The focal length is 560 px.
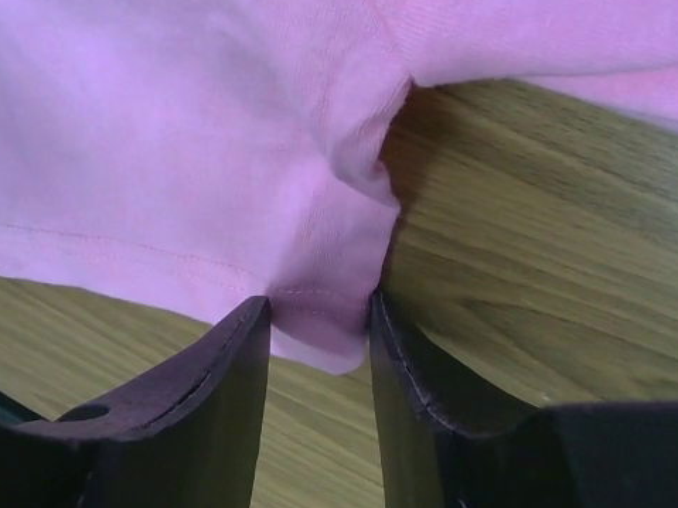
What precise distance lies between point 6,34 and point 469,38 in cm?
12.3

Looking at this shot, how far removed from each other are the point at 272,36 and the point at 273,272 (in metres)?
0.062

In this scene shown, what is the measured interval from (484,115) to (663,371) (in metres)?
0.076

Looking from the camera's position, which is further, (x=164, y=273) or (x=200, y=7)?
(x=164, y=273)

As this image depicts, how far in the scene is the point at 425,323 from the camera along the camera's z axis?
151mm

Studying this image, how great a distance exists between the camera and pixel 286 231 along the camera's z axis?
0.140 meters

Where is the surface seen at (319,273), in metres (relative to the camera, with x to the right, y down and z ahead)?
(-0.005, 0.005, 0.143)

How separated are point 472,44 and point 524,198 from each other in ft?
0.127

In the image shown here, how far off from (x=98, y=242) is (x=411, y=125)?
4.32 inches

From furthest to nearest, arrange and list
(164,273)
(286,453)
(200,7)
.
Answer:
1. (286,453)
2. (164,273)
3. (200,7)

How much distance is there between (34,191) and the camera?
17.5cm

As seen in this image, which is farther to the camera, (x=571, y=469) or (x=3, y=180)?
(x=3, y=180)

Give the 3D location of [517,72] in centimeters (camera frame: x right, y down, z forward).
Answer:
(3.2, -3.3, 9.9)

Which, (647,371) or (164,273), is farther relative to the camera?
(164,273)

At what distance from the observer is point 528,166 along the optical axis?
0.383 feet

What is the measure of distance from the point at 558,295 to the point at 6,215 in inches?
6.82

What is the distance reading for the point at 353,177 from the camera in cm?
12.3

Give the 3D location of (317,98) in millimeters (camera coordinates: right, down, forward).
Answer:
(-4, -32, 114)

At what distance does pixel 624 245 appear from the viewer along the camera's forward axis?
0.118 meters

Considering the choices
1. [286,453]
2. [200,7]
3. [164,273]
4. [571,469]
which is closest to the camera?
[571,469]

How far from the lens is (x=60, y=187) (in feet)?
0.557

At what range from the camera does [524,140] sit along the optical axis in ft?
0.372

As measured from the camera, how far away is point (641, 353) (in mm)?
132
